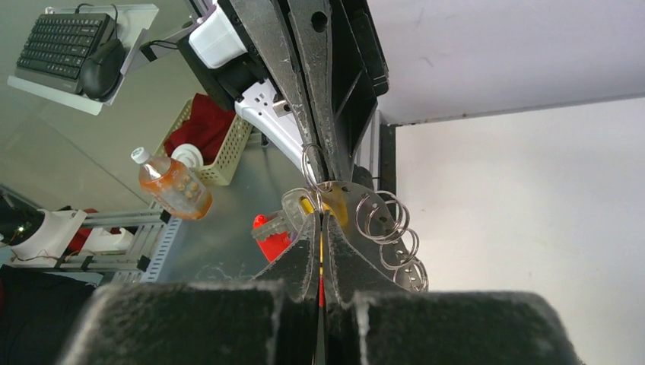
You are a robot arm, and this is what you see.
Q1. What distance separates the point at <428, 23> from the camera (cm)? A rough figure will do.
A1. 63 centimeters

Q2. When you look at this picture and think about how far things are from the camera, which would you say is nearer, the point at <160, 90> or the point at <506, 188>?
A2. the point at <506, 188>

Q3. distance from camera to the point at <191, 270> (cm)? A rough figure will do.
A3. 68 centimeters

Q4. How far away from the viewer does the point at <441, 107> sit (cm)? A rough figure will do.
A4. 78 centimeters

Q5. depth from camera for the point at <295, 138>
In cm, please. A rough figure will do.
A5. 51 centimeters

Q6. Please tell me the depth of the point at <549, 125> as seen from the camera. In cm, please. A rough figure will do.
A6. 65 centimeters

Q7. Estimate how far the point at <191, 270> lies from the point at <441, 107> in the physical scene. In cm, please. A rough figure will do.
A7. 67 centimeters

